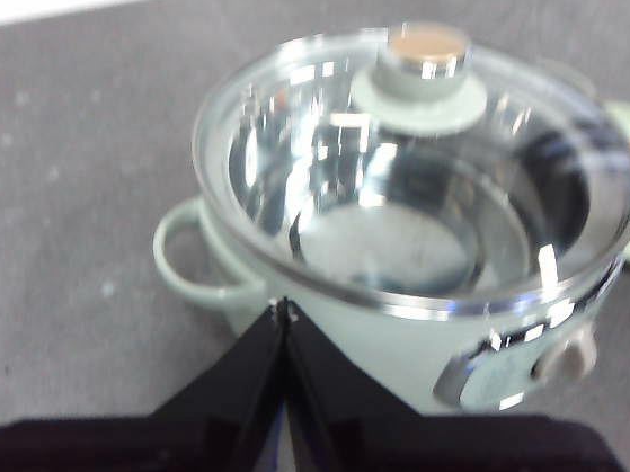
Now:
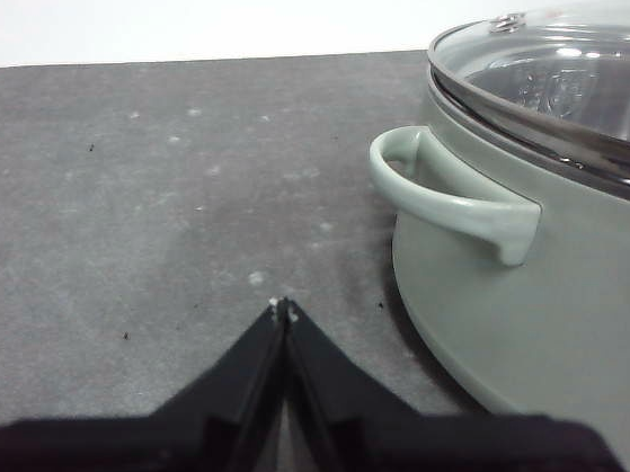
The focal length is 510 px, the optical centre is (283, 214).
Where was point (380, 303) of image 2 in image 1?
hidden
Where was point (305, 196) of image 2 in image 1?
[143, 191]
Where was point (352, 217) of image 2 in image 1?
hidden
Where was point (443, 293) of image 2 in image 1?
[235, 308]
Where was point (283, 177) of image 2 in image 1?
[121, 171]
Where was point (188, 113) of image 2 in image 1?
[16, 101]
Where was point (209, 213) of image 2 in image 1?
[57, 226]
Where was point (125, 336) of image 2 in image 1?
[6, 368]
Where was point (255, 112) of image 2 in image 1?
[85, 89]
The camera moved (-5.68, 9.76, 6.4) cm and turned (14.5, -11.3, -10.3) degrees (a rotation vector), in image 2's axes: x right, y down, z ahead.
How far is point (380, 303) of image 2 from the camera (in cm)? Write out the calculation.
Same point in image 1: hidden, so can't triangulate
Estimated depth: about 30.4 cm
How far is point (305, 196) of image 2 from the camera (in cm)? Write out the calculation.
Same point in image 1: (143, 191)
Lens distortion: small
Without the rotation = (143, 191) rotated by (-14.5, 11.3, 10.3) degrees = (240, 304)
Shift in y = 304 - 196 = 108 px
Pixels from centre = 304 - 214 = 90 px
Depth = (focal length * move down - pixels from centre * move ahead) / shift = (510 * 9.76 - 90 * 6.4) / 108 = (4977.6 - 576) / 108 = 4401.6 / 108 = 40.8 cm
